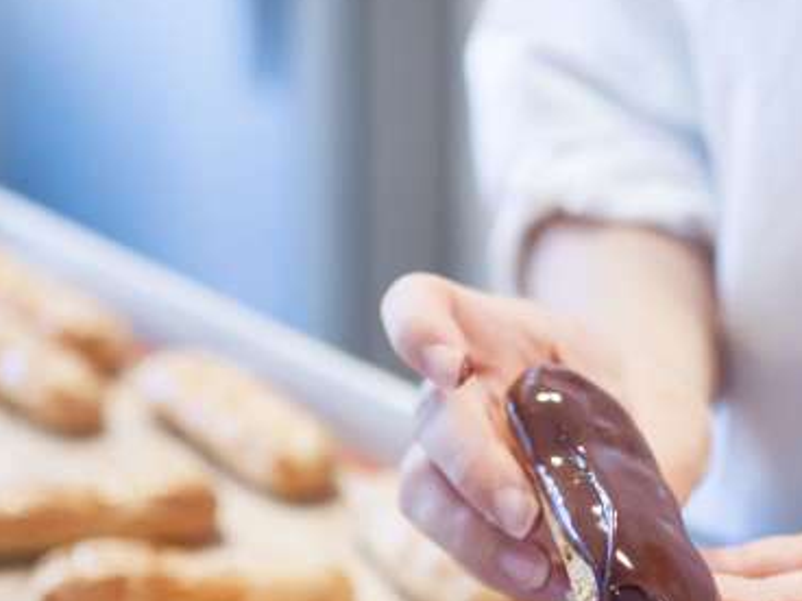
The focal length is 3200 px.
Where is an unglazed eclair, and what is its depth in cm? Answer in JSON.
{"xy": [186, 593], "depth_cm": 124.7}
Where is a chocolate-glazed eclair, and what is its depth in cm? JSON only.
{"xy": [615, 528], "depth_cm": 97.1}
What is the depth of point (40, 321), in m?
1.485
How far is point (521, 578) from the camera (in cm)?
103.7
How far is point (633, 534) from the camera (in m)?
0.967
